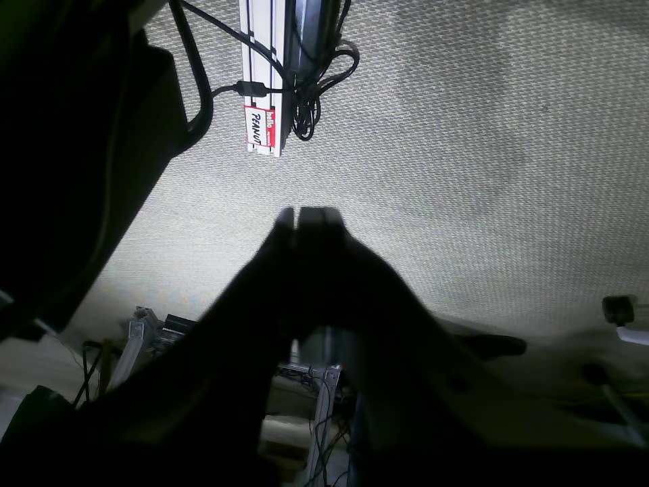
Q: Depth reading at the name sticker at (261, 127)? In mm, please.
A: 635
Q: which one closer to camera, pixel (558, 155) or pixel (486, 235)?
A: pixel (558, 155)
Q: How far is pixel (546, 126) from where the picture was taken? In mm, please.
A: 616
Q: Give the depth of pixel (343, 120) relative to the camera. In mm, please.
A: 665
Q: I'd like the distance from the camera to pixel (417, 49). In mm, please.
A: 553
